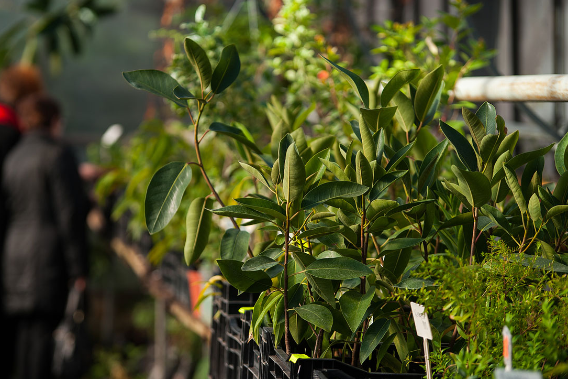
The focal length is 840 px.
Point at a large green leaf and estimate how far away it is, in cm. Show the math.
Location: (165, 194)
Opposite edges: (149, 231), (180, 162)
Size in the image = sqrt((180 - 149)^2 + (231 - 162)^2) = 76 px
Physical size ≈ 13.2 cm
Depth = focal length * physical size / size in the image = 840 * 13.2 / 76 = 145.9 cm
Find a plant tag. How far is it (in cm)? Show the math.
Location: (507, 348)
Opposite edges: (505, 325), (508, 371)
Size in the image = sqrt((508 - 505)^2 + (371 - 325)^2) = 46 px
Physical size ≈ 5.9 cm
Depth = focal length * physical size / size in the image = 840 * 5.9 / 46 = 107.7 cm
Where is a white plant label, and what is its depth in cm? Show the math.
Location: (421, 321)
Opposite edges: (414, 302), (427, 338)
Size in the image = sqrt((427 - 414)^2 + (338 - 302)^2) = 38 px
Physical size ≈ 6.0 cm
Depth = focal length * physical size / size in the image = 840 * 6.0 / 38 = 132.6 cm
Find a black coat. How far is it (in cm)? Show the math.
Location: (43, 225)
Opposite edges: (40, 313), (44, 132)
Size in the image = sqrt((44 - 40)^2 + (313 - 132)^2) = 181 px
Physical size ≈ 81.4 cm
Depth = focal length * physical size / size in the image = 840 * 81.4 / 181 = 377.8 cm
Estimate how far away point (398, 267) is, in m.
1.387
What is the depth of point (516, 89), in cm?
154.7
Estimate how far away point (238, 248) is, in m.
1.470
